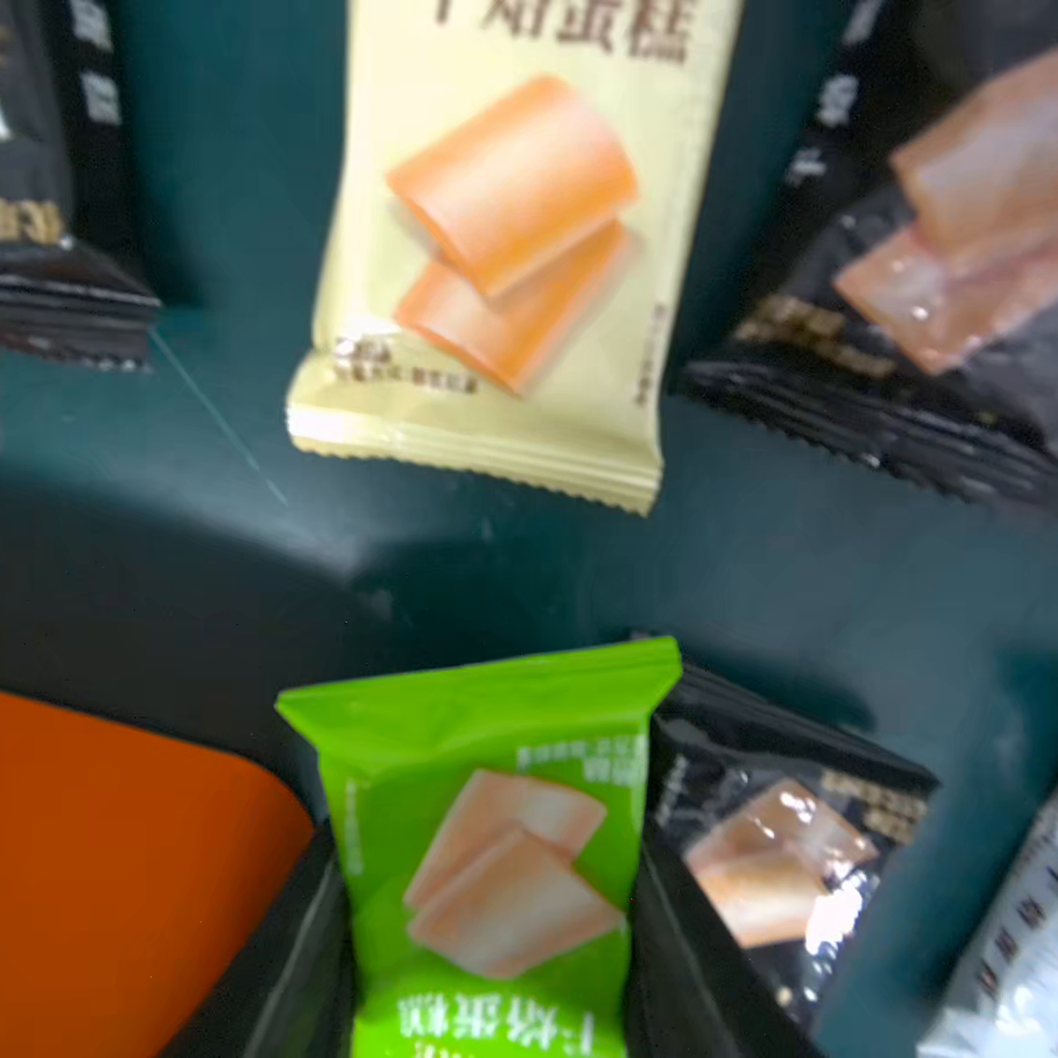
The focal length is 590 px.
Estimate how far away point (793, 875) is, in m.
0.103
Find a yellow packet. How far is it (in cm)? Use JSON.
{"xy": [530, 115], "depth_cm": 7.2}
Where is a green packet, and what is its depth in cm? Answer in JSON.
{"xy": [483, 765], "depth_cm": 6.8}
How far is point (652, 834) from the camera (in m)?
0.071
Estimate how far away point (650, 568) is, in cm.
10.3
